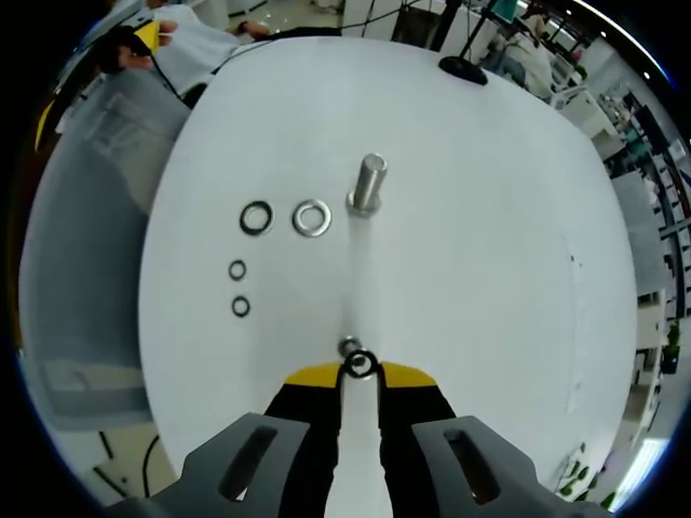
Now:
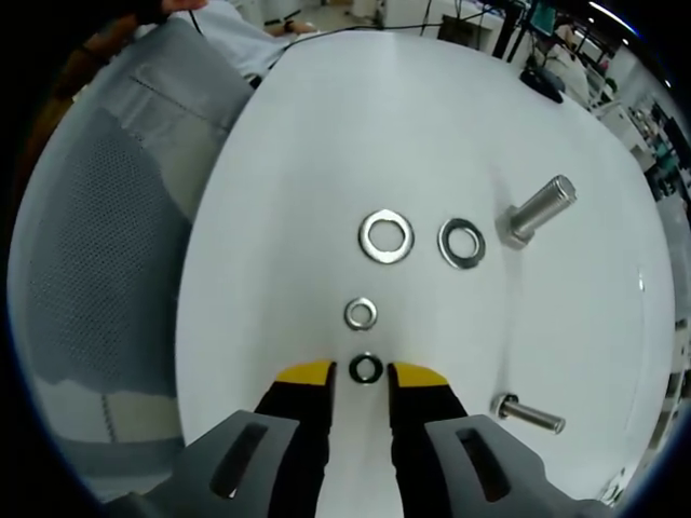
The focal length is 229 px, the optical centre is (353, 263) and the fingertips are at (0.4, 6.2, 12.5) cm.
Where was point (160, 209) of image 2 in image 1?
[125, 212]
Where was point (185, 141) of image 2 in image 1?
[144, 153]
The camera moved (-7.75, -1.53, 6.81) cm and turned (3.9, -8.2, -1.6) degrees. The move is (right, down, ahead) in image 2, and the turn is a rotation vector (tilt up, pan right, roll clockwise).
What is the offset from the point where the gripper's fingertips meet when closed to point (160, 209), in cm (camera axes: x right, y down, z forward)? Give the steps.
Match in image 1: (125, 212)
Lens distortion: too large to triangulate
Depth by eye ≈ 14.0 cm
Right of the camera ≈ -16.6 cm
Down from the camera ≈ -4.6 cm
Offset = (right, down, depth) - fingertips = (-16.6, -4.6, 14.0) - (0.4, 6.2, 12.5) = (-17.0, -10.8, 1.5) cm
Between the fingers? no
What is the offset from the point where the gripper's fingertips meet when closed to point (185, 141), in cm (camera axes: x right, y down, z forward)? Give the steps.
Match in image 1: (144, 153)
Lens distortion: too large to triangulate
Depth by eye ≈ 16.1 cm
Right of the camera ≈ -17.2 cm
Down from the camera ≈ -12.4 cm
Offset = (right, down, depth) - fingertips = (-17.2, -12.4, 16.1) - (0.4, 6.2, 12.5) = (-17.6, -18.6, 3.6) cm
Between the fingers? no
